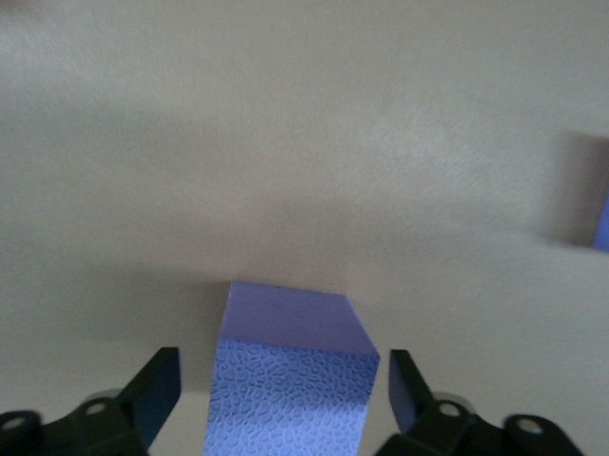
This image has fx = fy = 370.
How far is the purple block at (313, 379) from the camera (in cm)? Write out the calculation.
Real span ≈ 5.8 cm
Endpoints: (214, 367), (372, 387)
Apparent span = sqrt((372 - 214)^2 + (387 - 367)^2) = 159 px
Depth = focal length * real span / apparent span = 370 * 5.8 / 159 = 13.5 cm
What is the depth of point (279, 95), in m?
0.167
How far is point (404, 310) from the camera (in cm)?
19.8
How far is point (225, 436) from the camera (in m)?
0.133
